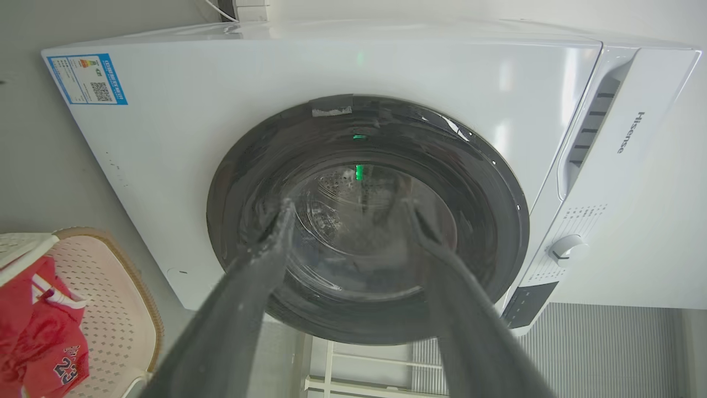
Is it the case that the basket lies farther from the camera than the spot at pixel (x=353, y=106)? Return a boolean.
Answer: True
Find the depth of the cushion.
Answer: Not in this picture
